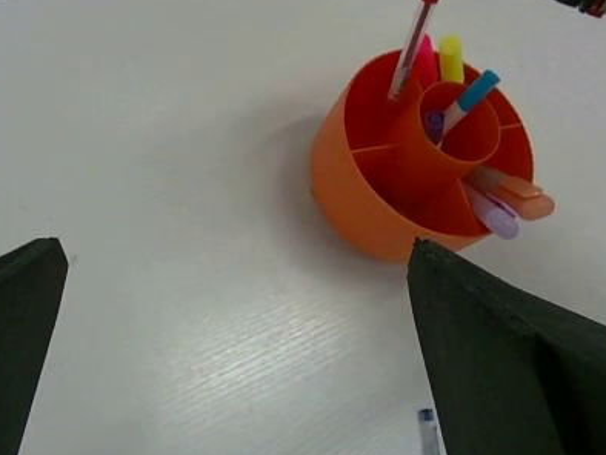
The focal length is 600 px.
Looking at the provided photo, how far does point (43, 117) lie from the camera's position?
0.438m

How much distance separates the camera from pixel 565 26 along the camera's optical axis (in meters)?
0.653

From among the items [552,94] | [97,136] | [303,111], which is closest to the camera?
[97,136]

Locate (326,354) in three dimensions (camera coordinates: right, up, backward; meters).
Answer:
(0.017, -0.092, -0.450)

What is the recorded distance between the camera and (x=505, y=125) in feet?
1.523

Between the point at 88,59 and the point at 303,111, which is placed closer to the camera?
the point at 88,59

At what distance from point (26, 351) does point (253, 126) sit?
0.382m

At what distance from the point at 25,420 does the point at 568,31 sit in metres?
0.676

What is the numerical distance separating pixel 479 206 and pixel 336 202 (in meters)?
0.098

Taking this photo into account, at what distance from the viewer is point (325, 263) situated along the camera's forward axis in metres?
0.473

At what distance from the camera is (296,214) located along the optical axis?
479 mm

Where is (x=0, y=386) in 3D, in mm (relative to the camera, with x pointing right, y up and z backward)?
(-58, -31, -114)

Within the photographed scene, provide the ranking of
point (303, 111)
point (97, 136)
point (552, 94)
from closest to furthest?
point (97, 136) < point (303, 111) < point (552, 94)

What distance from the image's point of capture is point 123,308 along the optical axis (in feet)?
1.357

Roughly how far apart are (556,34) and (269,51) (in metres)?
0.325

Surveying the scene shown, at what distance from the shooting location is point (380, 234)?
426 millimetres

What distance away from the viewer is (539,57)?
24.53 inches

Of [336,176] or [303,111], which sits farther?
[303,111]

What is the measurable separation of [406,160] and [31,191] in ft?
0.873

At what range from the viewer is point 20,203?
1.355 ft

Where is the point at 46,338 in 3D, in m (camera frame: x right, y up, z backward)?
(-0.060, -0.026, -0.139)

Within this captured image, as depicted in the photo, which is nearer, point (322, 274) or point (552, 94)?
point (322, 274)

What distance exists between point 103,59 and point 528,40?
0.429 m
